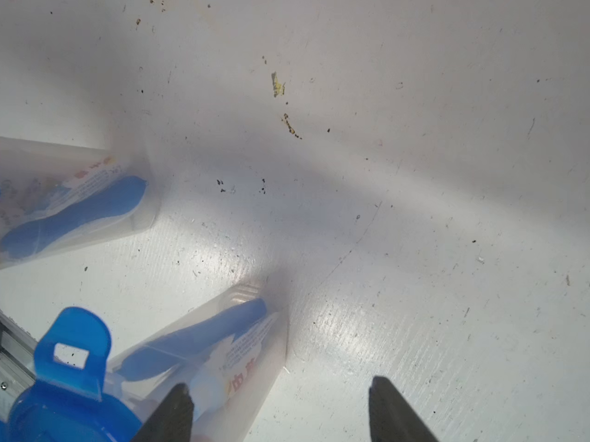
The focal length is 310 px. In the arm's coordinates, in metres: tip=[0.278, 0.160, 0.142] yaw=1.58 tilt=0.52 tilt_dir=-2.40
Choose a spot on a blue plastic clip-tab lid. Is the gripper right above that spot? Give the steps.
Blue plastic clip-tab lid: at (60, 439)
Spot straight below the gripper: (331, 287)
Error right in the picture ≈ -0.080 m
Error up in the picture ≈ -0.029 m
Picture right, in the arm's axes = (cos(yaw), sin(yaw)) = (cos(1.58), sin(1.58)) = (-0.009, 1.000)
Picture up, in the arm's axes = (-sin(yaw), cos(yaw)) = (-1.000, -0.009)
Move = error right · picture right + error up · picture up = -0.080 · (-0.009, 1.000) + (-0.029) · (-1.000, -0.009) = (0.030, -0.080) m
Target = tip + move = (0.278, 0.160) + (0.030, -0.080) = (0.308, 0.080) m
Distance to move = √(0.030² + (-0.080)²) = 0.085 m
Lined up (within 0.02 m)? 0.085 ≥ 0.02, so no
